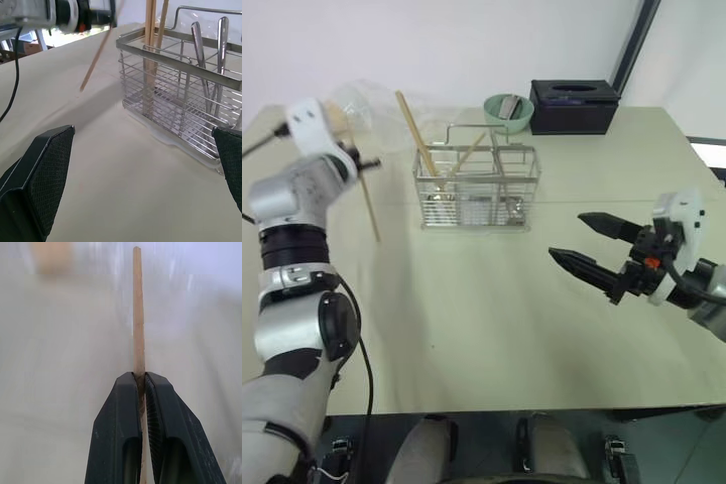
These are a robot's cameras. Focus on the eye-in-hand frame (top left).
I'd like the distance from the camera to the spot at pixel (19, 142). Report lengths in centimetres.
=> 34.6cm
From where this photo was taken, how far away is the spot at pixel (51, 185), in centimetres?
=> 7.1cm
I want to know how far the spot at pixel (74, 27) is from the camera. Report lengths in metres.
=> 0.340m
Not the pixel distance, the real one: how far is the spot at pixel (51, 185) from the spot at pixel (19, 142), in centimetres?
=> 31.6cm
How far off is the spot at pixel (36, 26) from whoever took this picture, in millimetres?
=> 300mm
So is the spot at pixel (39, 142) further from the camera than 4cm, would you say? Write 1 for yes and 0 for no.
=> 1
